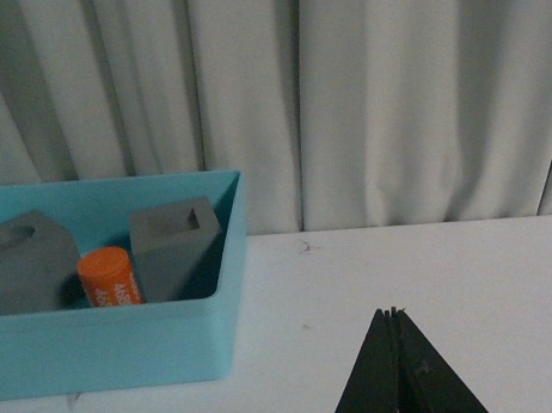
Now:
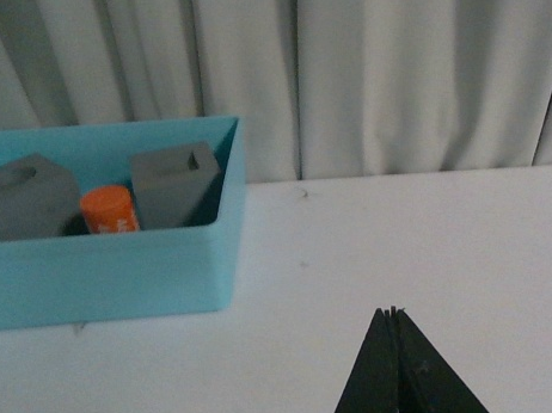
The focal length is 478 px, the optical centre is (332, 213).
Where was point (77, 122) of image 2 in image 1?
[76, 175]
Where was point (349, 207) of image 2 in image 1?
[352, 261]
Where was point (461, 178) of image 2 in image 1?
[466, 229]
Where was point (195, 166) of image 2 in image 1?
[195, 225]
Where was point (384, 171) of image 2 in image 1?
[387, 222]
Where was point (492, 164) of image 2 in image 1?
[497, 213]
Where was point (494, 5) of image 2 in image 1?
[496, 61]
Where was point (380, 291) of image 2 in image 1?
hidden
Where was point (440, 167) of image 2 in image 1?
[444, 217]
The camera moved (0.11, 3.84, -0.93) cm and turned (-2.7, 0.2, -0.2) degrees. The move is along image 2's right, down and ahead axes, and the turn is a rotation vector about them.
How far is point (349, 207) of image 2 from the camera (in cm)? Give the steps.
In image 1: (352, 261)
Lens distortion: small
Corrected for the turn = (352, 261) rotated by (2.7, -0.2, 0.2) degrees = (350, 238)
Shift in y = 238 - 207 = 31 px
Pixels from centre = 238 - 213 = 25 px
Depth = (focal length * move down - pixels from centre * move ahead) / shift = (478 * 3.84 - 25 * (-0.93)) / 31 = (1835.52 - (-23.25)) / 31 = 1858.77 / 31 = 60.0 cm
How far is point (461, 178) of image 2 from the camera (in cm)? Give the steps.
In image 1: (466, 229)
Lens distortion: small
Corrected for the turn = (466, 229) rotated by (2.7, -0.2, 0.2) degrees = (464, 207)
Shift in y = 207 - 178 = 29 px
Pixels from centre = 207 - 213 = -6 px
Depth = (focal length * move down - pixels from centre * move ahead) / shift = (478 * 3.84 - (-6) * (-0.93)) / 29 = (1835.52 - 5.58) / 29 = 1829.94 / 29 = 63.1 cm
